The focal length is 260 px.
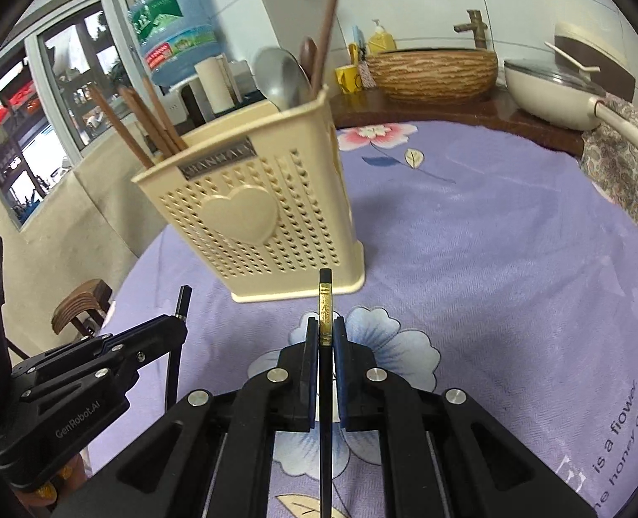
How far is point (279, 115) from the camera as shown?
11.1cm

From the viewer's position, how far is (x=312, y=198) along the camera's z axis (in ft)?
0.495

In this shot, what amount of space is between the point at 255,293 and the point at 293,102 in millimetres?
170

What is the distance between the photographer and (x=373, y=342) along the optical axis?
0.181 m

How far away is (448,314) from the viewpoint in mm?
175

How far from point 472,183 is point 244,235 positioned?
0.871 feet

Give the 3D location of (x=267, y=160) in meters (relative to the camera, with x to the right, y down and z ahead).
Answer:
(-0.028, -0.054, 0.133)

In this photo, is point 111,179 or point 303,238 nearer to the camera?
point 303,238

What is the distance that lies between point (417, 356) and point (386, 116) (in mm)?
567

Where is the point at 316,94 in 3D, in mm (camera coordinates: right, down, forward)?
(-2, -98, 131)

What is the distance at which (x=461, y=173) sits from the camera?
284 millimetres

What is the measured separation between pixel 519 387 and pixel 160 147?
12.64 inches

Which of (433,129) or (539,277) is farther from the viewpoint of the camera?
(433,129)

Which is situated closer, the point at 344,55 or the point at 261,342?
the point at 261,342

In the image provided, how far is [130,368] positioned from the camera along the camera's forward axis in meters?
0.089

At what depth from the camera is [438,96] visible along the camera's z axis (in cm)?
47.9

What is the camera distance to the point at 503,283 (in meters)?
0.169
